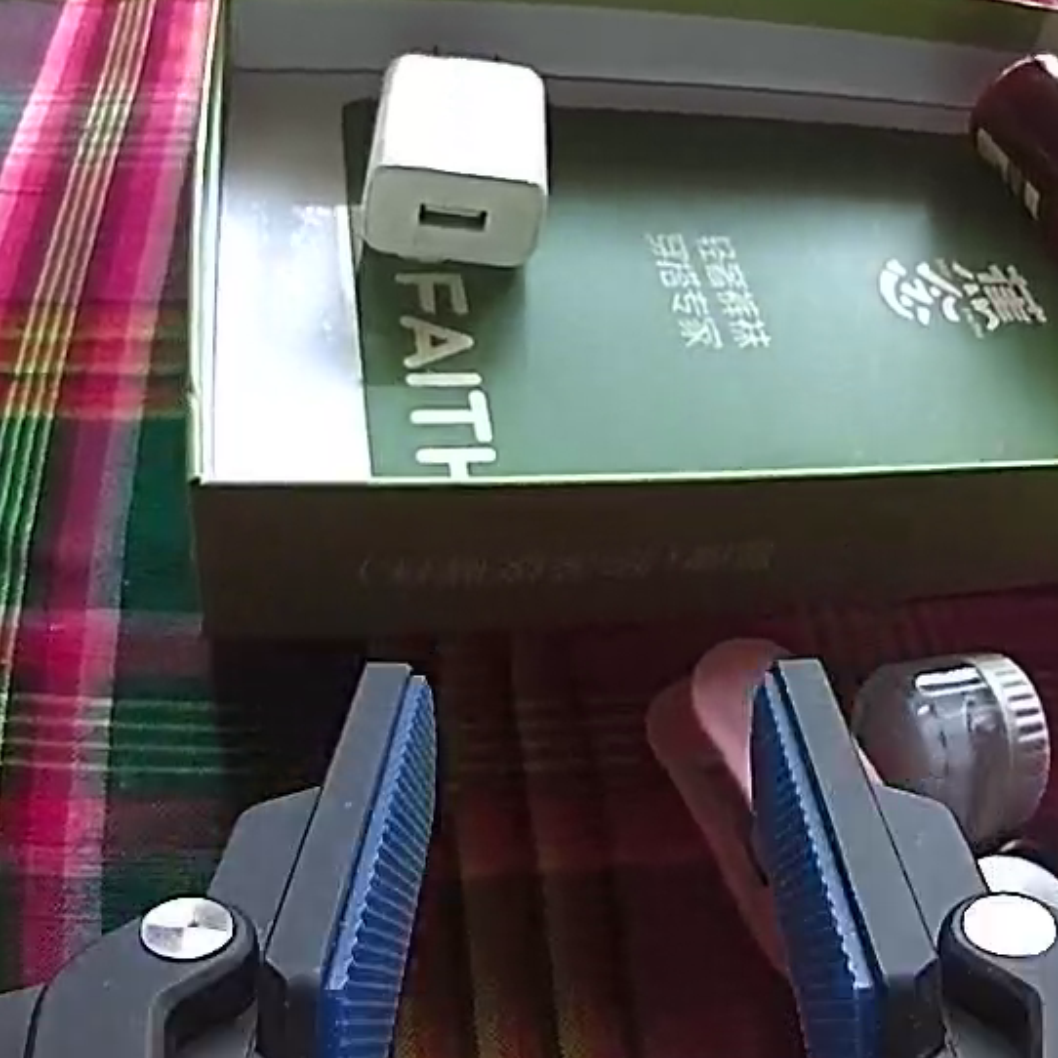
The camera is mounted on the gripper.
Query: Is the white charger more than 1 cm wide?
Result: yes
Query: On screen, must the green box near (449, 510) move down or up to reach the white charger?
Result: up
